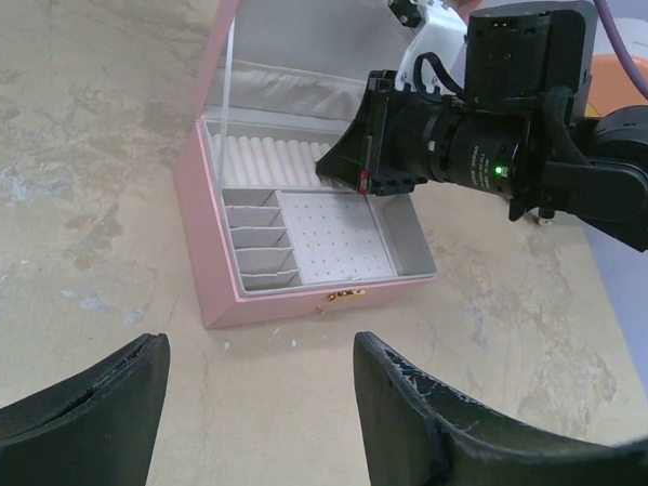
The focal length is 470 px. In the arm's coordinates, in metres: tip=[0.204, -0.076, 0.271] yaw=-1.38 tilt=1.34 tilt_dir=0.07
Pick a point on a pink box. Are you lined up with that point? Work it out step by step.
Pink box: pixel (304, 248)
Where the gripper would land, going straight down: (119, 436)
Gap right in the picture: about 0.123 m
Gap up in the picture: about 0.158 m
Picture right, in the arm's axes = (cos(yaw), sin(yaw)) = (cos(-1.38), sin(-1.38)) = (0.190, -0.982)
Picture up, in the arm's axes = (-sin(yaw), cos(yaw)) = (0.982, 0.190)
Move = gap right * picture right + gap up * picture up = 0.123 * (0.190, -0.982) + 0.158 * (0.982, 0.190) = (0.179, -0.091) m
New position = tip + move = (0.204, -0.076) + (0.179, -0.091) = (0.383, -0.167) m
Distance to move = sqrt(0.179^2 + (-0.091)^2) = 0.201 m
Lined up (within 0.02 m)? 0.201 >= 0.02, so no
